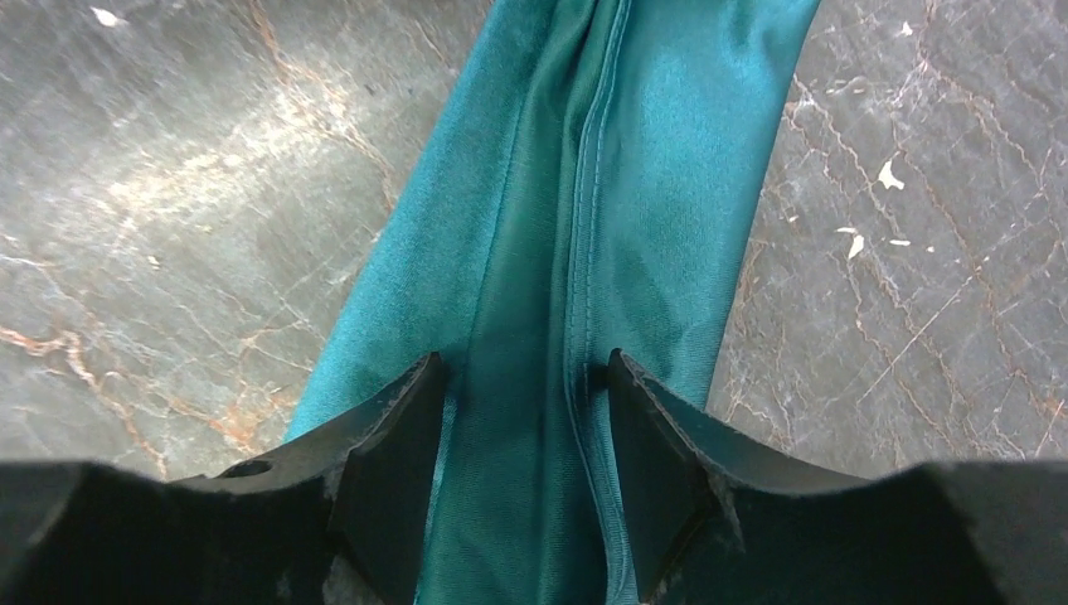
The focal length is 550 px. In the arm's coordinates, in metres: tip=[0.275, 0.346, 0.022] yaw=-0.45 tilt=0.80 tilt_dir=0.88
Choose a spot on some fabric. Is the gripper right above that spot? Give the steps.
Fabric: at (558, 255)
Spot straight below the gripper: (522, 362)
Error right in the picture ≈ 0.011 m
Error up in the picture ≈ 0.031 m
Picture right, in the arm's axes = (cos(yaw), sin(yaw)) = (cos(-0.45), sin(-0.45)) = (0.900, -0.435)
Picture up, in the arm's axes = (-sin(yaw), cos(yaw)) = (0.435, 0.900)
Move = error right * picture right + error up * picture up = 0.011 * (0.900, -0.435) + 0.031 * (0.435, 0.900) = (0.023, 0.023) m
New position = tip + move = (0.275, 0.346) + (0.023, 0.023) = (0.298, 0.369) m
Length of the move = sqrt(0.023^2 + 0.023^2) = 0.033 m
Lined up (within 0.02 m)? 0.033 >= 0.02, so no
